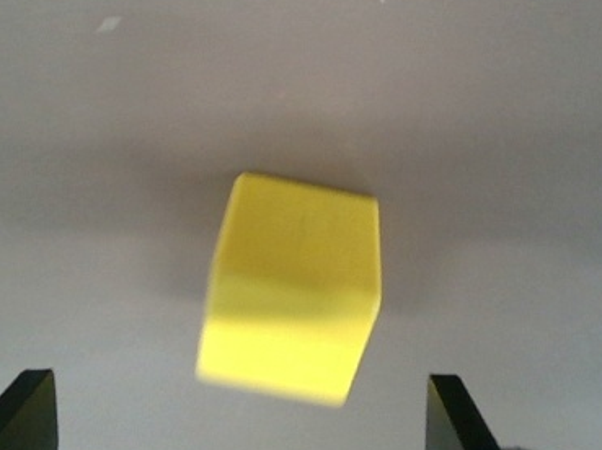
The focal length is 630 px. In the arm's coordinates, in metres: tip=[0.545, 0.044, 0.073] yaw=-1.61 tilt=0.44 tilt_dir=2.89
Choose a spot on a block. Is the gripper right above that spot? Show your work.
Block: pixel (294, 273)
Spot straight below the gripper: (261, 312)
Gap right in the image ≈ 0.010 m
Gap up in the image ≈ 0.010 m
Image right, in the arm's axes = (cos(yaw), sin(yaw)) = (cos(-1.61), sin(-1.61)) = (-0.039, -0.999)
Image up, in the arm's axes = (-sin(yaw), cos(yaw)) = (0.999, -0.039)
Move = gap right × image right + gap up × image up = 0.010 × (-0.039, -0.999) + 0.010 × (0.999, -0.039) = (0.010, -0.010) m
Goal = tip + move = (0.545, 0.044) + (0.010, -0.010) = (0.555, 0.034) m
Distance to move = √(0.010² + (-0.010)²) = 0.014 m
Lined up (within 0.02 m)? 0.014 < 0.02, so yes
